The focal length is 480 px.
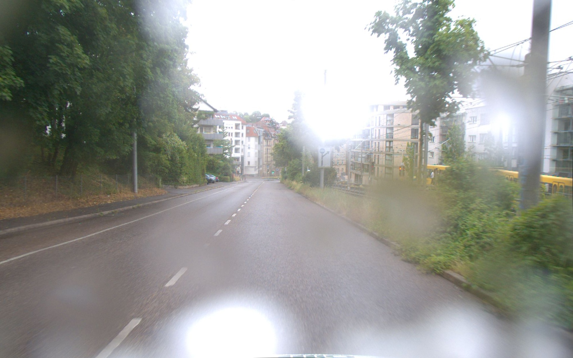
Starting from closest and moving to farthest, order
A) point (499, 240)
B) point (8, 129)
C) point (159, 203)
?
point (499, 240), point (8, 129), point (159, 203)

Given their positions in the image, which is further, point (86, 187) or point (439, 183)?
point (86, 187)

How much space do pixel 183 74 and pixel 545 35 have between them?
2991cm

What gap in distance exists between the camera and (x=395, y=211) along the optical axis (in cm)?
1361

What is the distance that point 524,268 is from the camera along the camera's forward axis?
6110 millimetres

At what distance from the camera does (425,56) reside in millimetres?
11921

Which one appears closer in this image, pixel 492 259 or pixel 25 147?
pixel 492 259

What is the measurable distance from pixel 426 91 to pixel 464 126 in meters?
68.0

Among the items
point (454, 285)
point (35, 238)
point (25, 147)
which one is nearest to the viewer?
point (454, 285)

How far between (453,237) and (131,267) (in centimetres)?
586

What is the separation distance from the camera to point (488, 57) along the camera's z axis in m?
12.4

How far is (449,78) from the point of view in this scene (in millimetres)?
11884

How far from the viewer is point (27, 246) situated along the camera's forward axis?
10602mm

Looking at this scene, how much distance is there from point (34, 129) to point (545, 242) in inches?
690

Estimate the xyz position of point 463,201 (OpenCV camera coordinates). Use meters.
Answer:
(3.51, 0.50, 9.80)

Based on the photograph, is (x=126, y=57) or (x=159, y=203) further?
(x=159, y=203)

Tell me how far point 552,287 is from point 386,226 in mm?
7543

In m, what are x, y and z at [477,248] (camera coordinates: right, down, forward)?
(3.09, 1.15, 8.00)

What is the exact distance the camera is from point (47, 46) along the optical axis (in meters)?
14.6

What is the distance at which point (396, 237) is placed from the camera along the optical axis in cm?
1132

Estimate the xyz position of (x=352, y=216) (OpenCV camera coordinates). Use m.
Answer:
(2.05, 1.31, 16.27)

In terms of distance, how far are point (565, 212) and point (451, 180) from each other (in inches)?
174

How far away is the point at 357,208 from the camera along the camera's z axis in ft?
55.3
